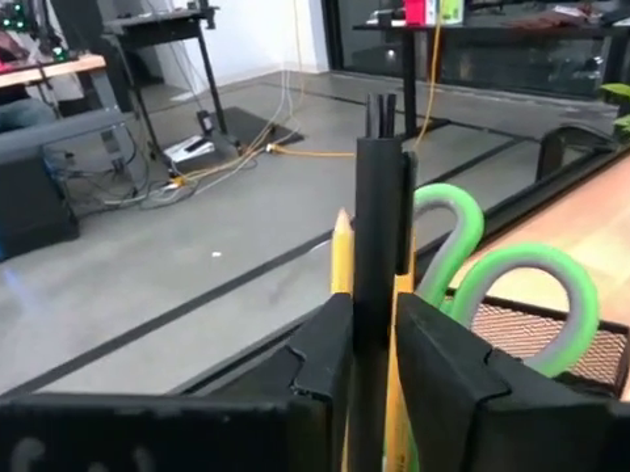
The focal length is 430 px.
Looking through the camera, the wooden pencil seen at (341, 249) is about 10.8 centimeters away.
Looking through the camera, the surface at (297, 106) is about 428.3 centimeters away.
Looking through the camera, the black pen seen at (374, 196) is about 9.4 centimeters away.
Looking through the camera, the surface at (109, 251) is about 233.1 centimeters away.
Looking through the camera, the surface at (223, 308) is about 176.5 centimeters away.
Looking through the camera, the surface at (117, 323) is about 177.6 centimeters away.
